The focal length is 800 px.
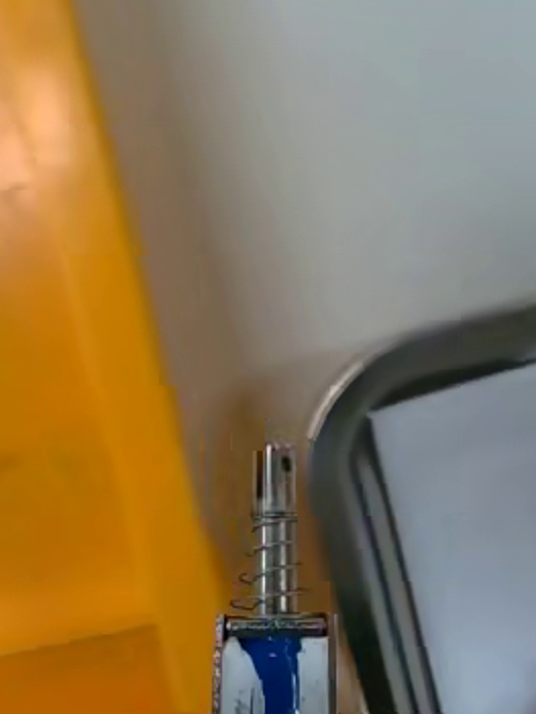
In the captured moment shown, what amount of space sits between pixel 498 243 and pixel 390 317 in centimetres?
3.9

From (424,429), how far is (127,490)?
4.01 inches

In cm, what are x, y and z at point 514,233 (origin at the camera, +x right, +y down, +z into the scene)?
(7.3, -3.7, 23.7)

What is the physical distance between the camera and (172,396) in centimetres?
18.0

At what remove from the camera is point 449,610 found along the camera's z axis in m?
0.255

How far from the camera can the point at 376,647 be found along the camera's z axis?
227mm

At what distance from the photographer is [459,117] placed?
23.1 centimetres

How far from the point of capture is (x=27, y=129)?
0.167 meters

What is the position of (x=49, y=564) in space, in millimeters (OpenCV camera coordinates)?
(-69, 66, 253)

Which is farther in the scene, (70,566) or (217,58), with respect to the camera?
(70,566)

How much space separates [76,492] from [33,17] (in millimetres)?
141

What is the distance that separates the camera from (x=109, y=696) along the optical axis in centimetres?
22.9

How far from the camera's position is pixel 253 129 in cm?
23.2

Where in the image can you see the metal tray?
(420, 396)

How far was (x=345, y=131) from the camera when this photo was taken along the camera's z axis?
0.232m

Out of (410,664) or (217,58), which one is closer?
(217,58)

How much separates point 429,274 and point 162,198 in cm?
8.2
